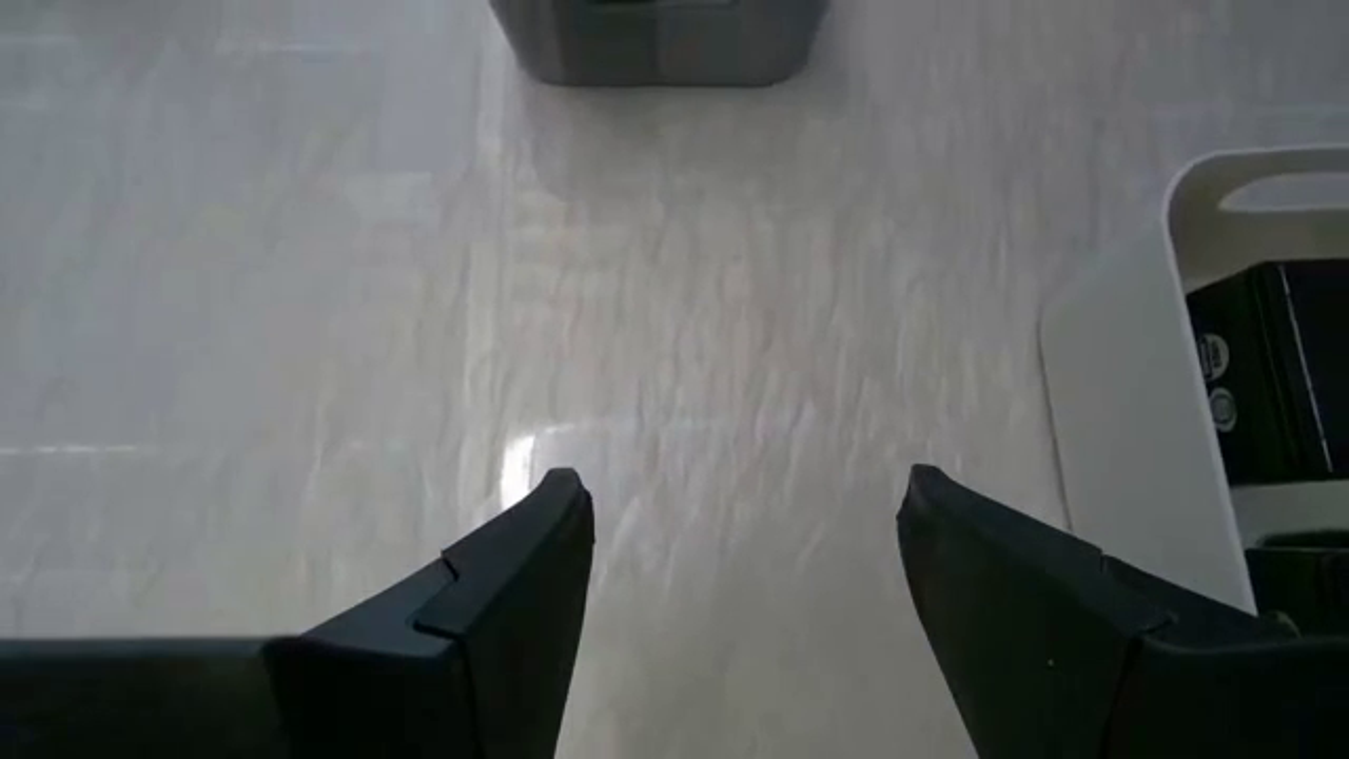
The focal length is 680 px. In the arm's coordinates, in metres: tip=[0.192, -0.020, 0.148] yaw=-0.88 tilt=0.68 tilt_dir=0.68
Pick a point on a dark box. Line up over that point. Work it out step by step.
Dark box: pixel (1267, 315)
Where the gripper would land: (708, 569)
Offset right in the image ≈ 0.143 m
Offset up in the image ≈ 0.057 m
Image right, in the arm's axes = (cos(yaw), sin(yaw)) = (cos(-0.88), sin(-0.88)) = (0.637, -0.771)
Image up, in the arm's axes = (-sin(yaw), cos(yaw)) = (0.771, 0.637)
Move = offset right × image right + offset up × image up = 0.143 × (0.637, -0.771) + 0.057 × (0.771, 0.637) = (0.135, -0.074) m
Target = tip + move = (0.192, -0.020) + (0.135, -0.074) = (0.327, -0.094) m
Length of the move = √(0.135² + (-0.074)²) = 0.154 m
Lined up before moving (within 0.02 m)? 0.154 ≥ 0.02, so no
